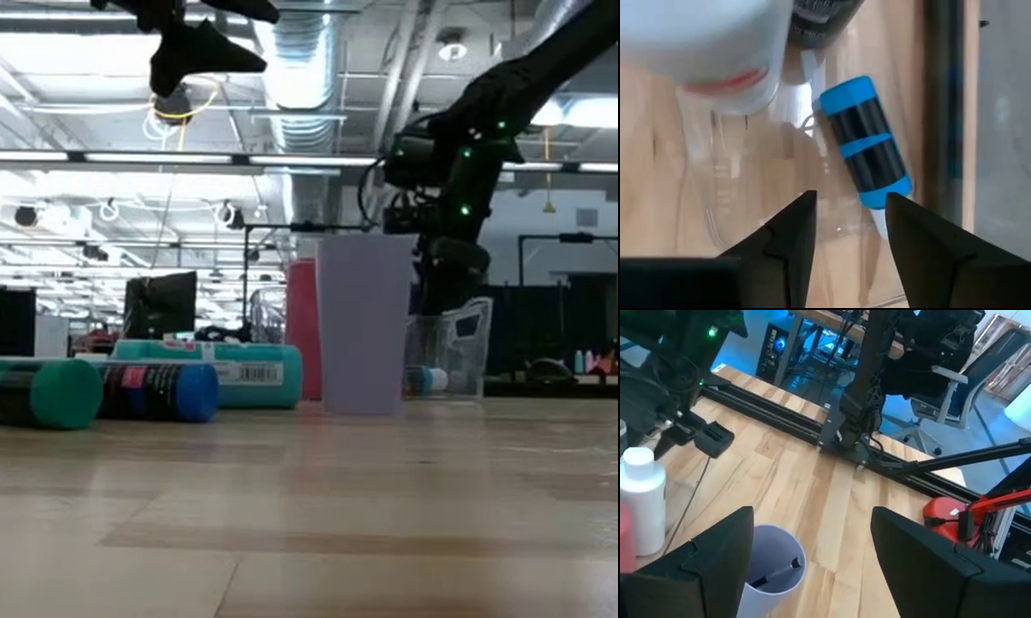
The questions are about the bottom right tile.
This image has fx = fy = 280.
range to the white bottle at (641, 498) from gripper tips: 23 centimeters
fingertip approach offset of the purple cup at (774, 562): 17 centimeters
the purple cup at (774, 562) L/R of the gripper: Left
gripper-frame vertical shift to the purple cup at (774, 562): 16 centimeters down
